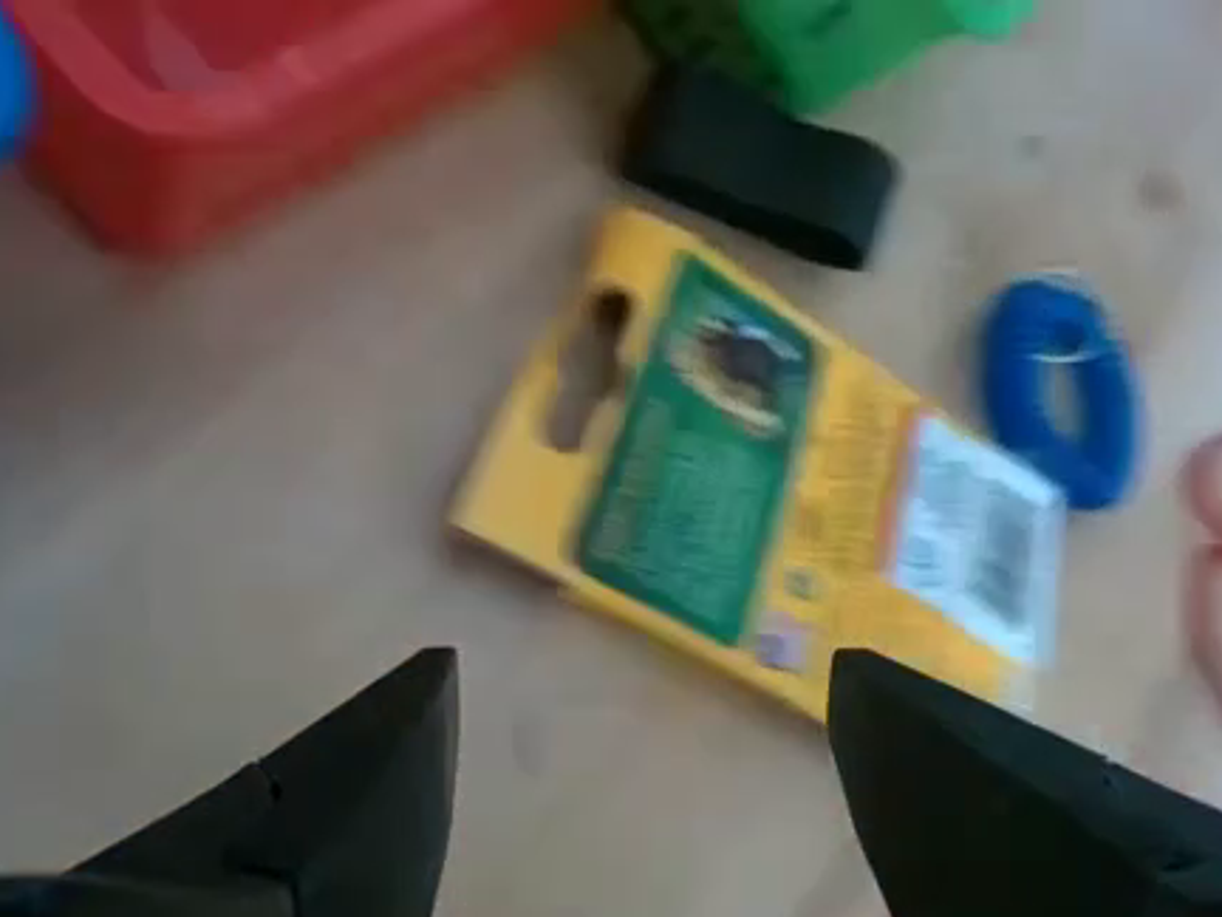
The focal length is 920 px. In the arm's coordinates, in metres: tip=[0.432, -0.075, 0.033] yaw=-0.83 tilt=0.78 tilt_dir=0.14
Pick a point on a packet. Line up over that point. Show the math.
Packet: pixel (770, 493)
Spot straight below the gripper: (520, 699)
Gap right in the image ≈ 0.040 m
Gap up in the image ≈ 0.034 m
Image right, in the arm's axes = (cos(yaw), sin(yaw)) = (cos(-0.83), sin(-0.83)) = (0.675, -0.738)
Image up, in the arm's axes = (-sin(yaw), cos(yaw)) = (0.738, 0.675)
Move = gap right · image right + gap up · image up = 0.040 · (0.675, -0.738) + 0.034 · (0.738, 0.675) = (0.052, -0.007) m
Target = tip + move = (0.432, -0.075) + (0.052, -0.007) = (0.484, -0.082) m
Length of the move = √(0.052² + (-0.007)²) = 0.052 m
Already lined up (within 0.02 m)? 0.052 ≥ 0.02, so no
